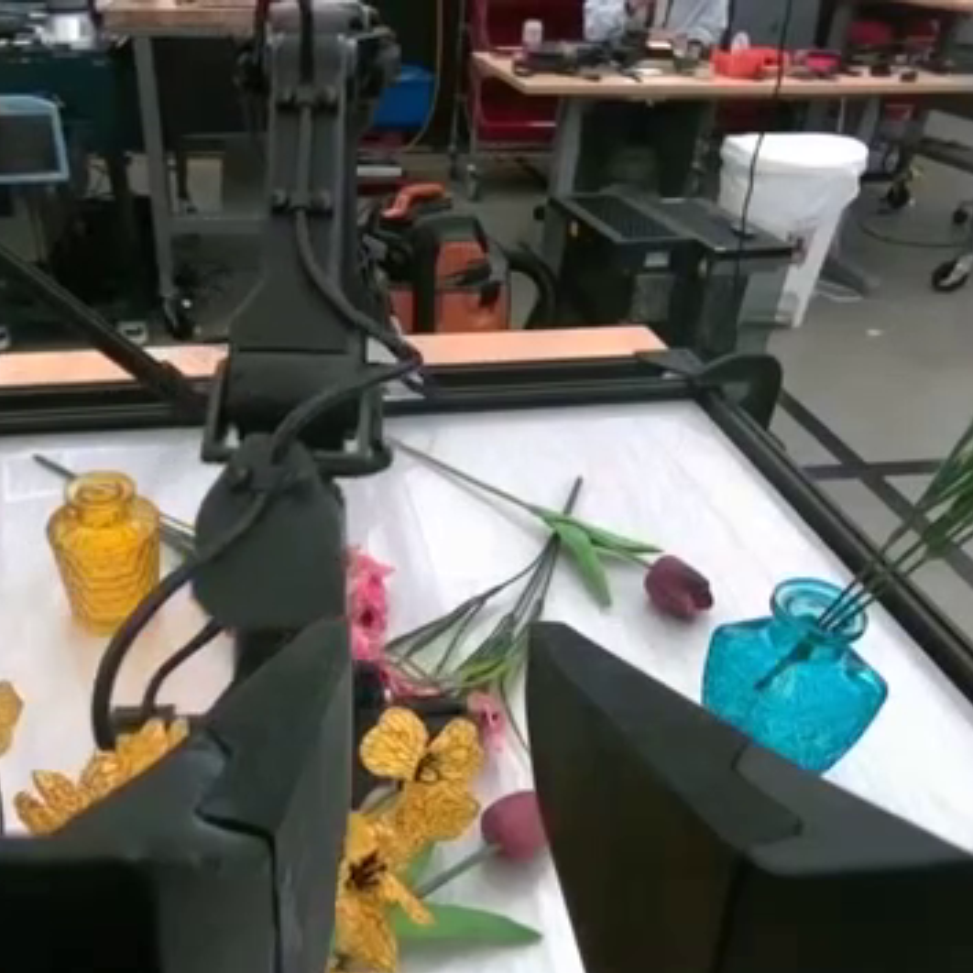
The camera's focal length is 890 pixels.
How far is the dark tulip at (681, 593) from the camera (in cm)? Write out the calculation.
Real span ≈ 4.5 cm
Endpoints: (652, 564), (699, 611)
Span in pixels = √((699 − 652)² + (611 − 564)²) = 66 px
Depth = focal length × real span ÷ span in pixels = 890 × 4.5 ÷ 66 = 60.7 cm
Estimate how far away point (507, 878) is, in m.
0.46
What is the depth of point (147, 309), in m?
3.05
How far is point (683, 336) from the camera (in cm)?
246.8
